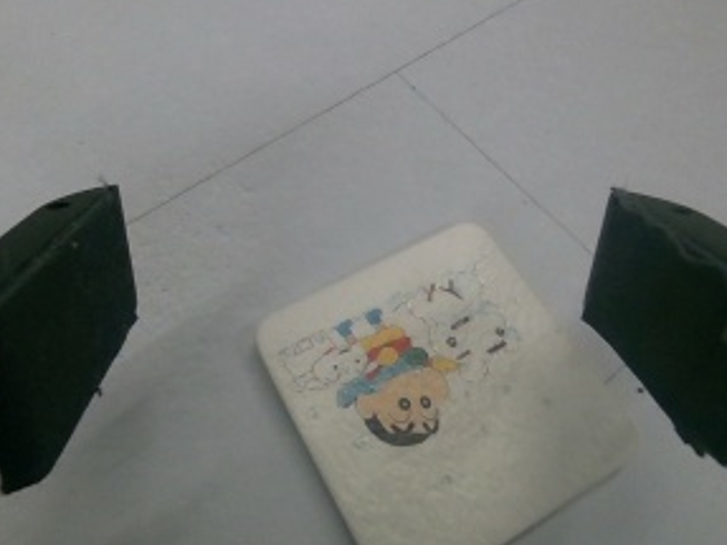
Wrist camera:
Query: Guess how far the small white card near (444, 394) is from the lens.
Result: 11.1 centimeters
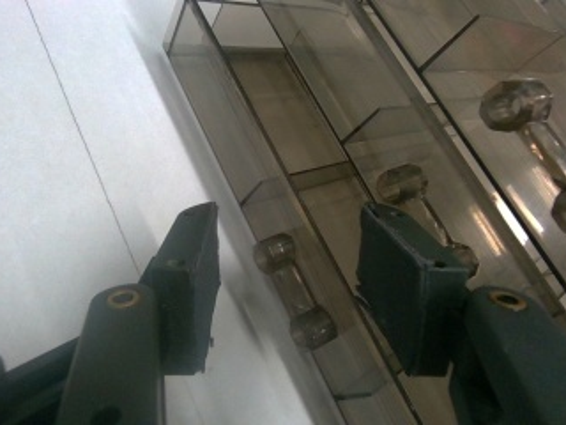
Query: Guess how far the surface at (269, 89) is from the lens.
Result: 15.6 centimeters
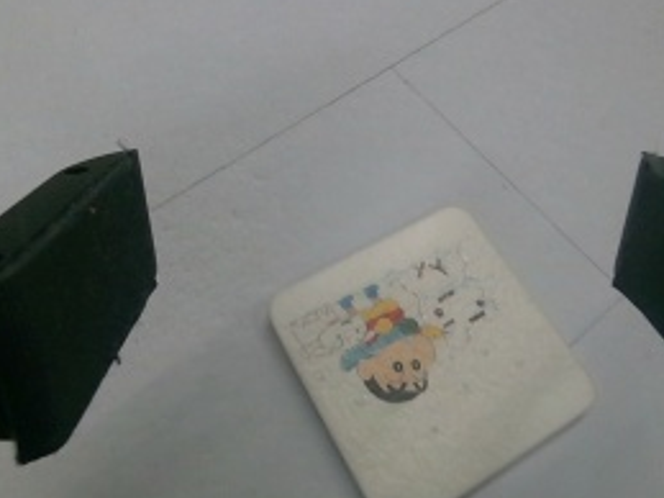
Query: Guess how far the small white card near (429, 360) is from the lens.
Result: 13.0 centimeters
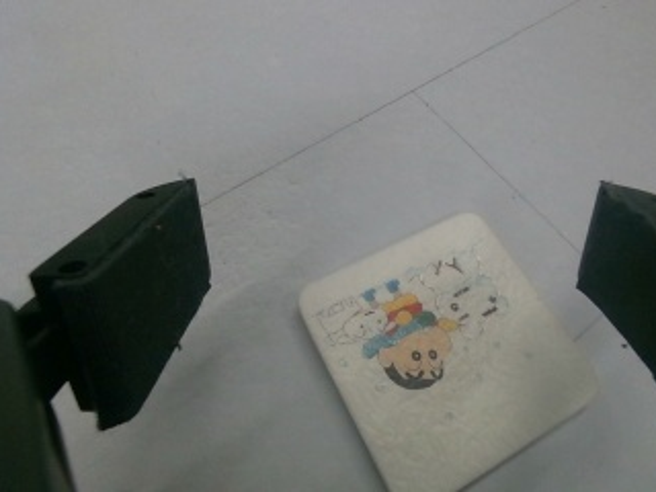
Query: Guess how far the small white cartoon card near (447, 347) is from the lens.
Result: 11.0 centimeters
